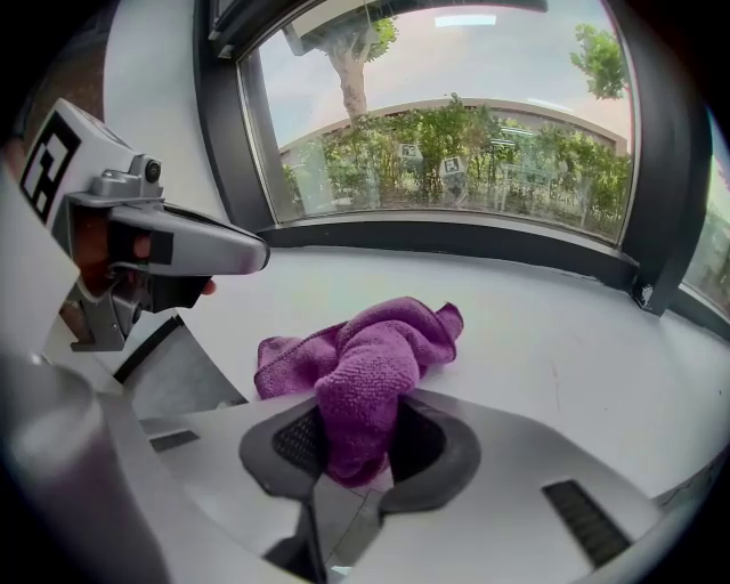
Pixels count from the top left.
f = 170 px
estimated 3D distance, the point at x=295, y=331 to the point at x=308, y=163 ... 43.6 cm
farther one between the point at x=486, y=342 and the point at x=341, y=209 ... the point at x=341, y=209
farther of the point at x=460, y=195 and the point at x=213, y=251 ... the point at x=460, y=195
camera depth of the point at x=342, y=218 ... 34.7 cm
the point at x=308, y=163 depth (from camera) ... 37.5 cm
